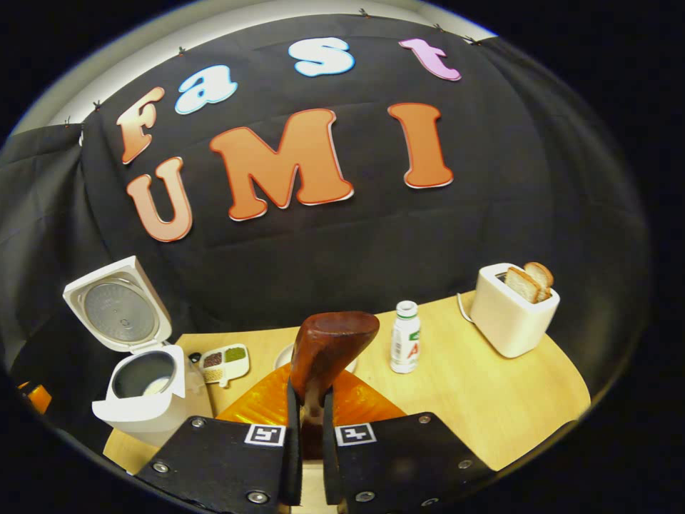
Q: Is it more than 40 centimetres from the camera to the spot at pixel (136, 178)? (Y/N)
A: Y.
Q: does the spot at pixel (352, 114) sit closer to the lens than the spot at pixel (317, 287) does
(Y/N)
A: Y.
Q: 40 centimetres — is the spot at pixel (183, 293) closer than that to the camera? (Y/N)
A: N.
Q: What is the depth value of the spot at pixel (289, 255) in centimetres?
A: 66.1 centimetres.
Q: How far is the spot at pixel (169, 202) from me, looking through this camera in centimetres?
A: 56.6 centimetres.
